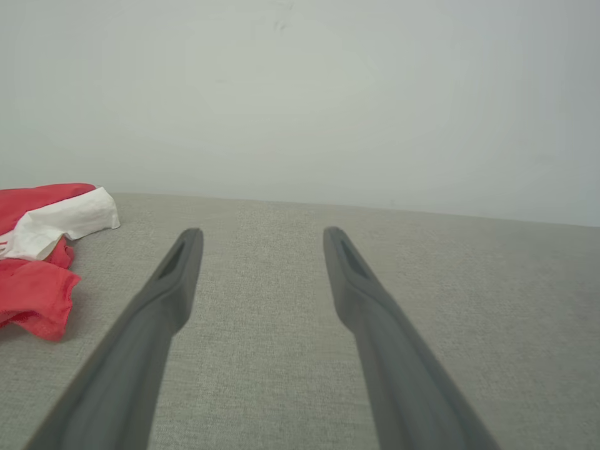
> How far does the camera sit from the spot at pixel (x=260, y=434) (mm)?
190 mm
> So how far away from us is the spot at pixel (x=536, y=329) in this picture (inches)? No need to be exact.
11 in
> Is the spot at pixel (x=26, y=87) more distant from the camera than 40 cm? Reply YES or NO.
YES
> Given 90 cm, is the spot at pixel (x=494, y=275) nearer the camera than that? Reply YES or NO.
YES
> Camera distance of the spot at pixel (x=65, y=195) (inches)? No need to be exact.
14 in
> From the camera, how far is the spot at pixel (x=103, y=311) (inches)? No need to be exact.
10 in
